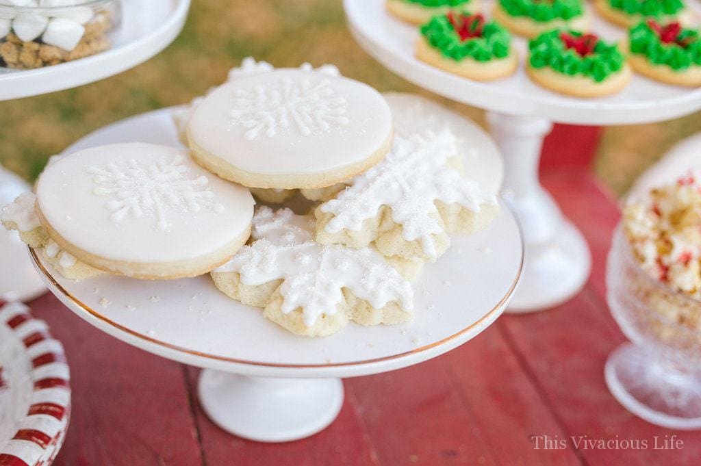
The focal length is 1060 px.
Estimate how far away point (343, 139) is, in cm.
45.5
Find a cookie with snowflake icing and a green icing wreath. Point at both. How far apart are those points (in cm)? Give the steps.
Cookie with snowflake icing: pixel (140, 212), depth ~ 43.2 cm
Green icing wreath: pixel (572, 58), depth ~ 55.3 cm
Gap in the image plane ~ 21.8 cm
Depth gap = 55.3 - 43.2 = 12.1 cm
Total distance = sqrt(gap in the image plane**2 + depth gap**2) = sqrt(21.8**2 + 12.1**2) = 24.9 cm
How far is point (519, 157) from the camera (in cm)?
64.0
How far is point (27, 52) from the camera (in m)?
0.471
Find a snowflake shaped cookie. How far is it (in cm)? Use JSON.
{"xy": [315, 269], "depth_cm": 44.9}
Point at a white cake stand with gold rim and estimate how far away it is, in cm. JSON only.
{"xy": [278, 357], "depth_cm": 42.7}
